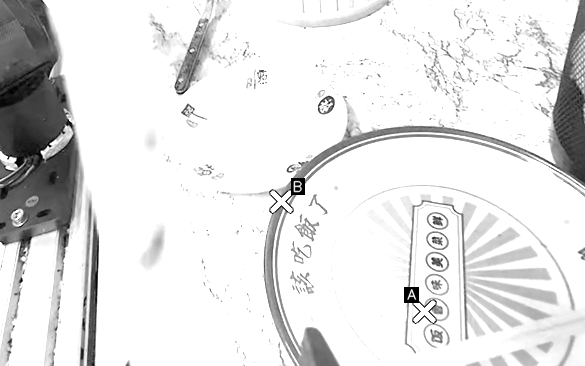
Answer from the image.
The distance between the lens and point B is 12 inches.
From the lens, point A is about 11 inches away.
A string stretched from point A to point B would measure 4 inches.
